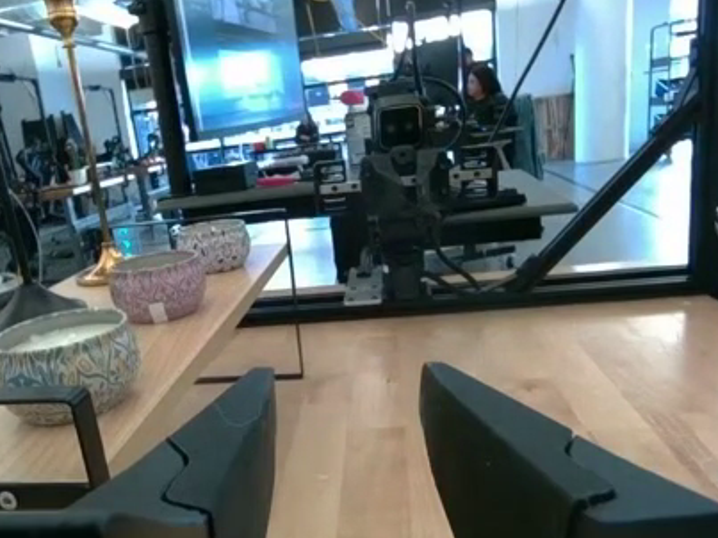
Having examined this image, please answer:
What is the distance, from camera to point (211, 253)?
0.472 m

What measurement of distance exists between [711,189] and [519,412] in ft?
2.508

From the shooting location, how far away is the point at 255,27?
1.294 m

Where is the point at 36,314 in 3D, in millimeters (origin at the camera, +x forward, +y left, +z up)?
(359, 214, -30)

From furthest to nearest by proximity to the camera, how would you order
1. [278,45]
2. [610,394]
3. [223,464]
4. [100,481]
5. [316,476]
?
[278,45] → [610,394] → [316,476] → [100,481] → [223,464]

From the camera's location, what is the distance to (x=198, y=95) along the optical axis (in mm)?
1060

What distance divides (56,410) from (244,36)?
1.175m

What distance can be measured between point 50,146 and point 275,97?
4485mm

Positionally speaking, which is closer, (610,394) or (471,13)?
(610,394)

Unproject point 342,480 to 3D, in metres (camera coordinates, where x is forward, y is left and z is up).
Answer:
(0.433, 0.013, -0.159)

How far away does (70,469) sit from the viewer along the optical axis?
202mm

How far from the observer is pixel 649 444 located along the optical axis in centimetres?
45.2

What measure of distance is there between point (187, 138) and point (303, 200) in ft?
0.832

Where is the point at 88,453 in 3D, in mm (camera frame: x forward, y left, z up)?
(185, 92, -63)

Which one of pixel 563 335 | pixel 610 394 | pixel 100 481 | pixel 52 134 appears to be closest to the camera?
pixel 100 481

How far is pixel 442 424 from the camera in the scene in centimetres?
9.5

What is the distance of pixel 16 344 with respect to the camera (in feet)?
0.788

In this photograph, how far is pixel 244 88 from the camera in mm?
1243

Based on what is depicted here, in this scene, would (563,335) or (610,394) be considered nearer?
(610,394)

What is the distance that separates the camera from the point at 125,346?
240 mm

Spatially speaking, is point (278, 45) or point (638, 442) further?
point (278, 45)

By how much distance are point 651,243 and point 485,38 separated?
158.15 inches

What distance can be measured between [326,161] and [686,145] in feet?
2.565
